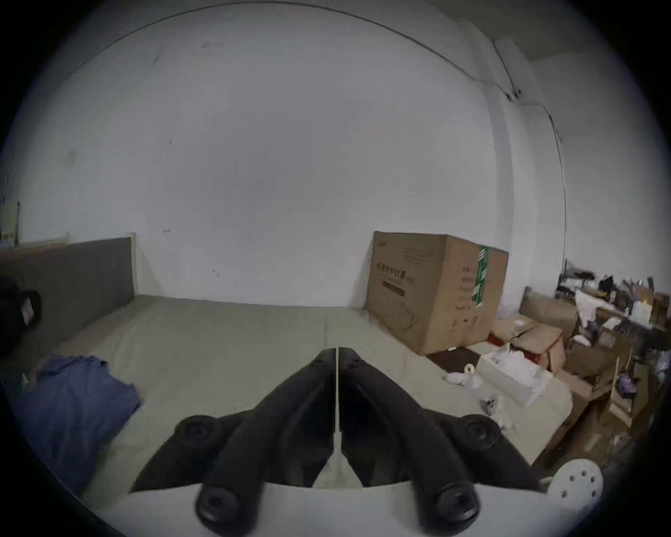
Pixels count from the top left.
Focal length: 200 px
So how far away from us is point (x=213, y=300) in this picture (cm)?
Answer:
100.2
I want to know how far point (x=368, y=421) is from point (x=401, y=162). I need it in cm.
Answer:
139.4
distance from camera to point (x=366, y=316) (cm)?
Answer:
110.6
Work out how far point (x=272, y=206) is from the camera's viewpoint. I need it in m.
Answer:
1.017
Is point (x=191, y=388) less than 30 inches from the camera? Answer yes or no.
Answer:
yes
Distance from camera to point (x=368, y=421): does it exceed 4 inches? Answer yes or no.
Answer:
no
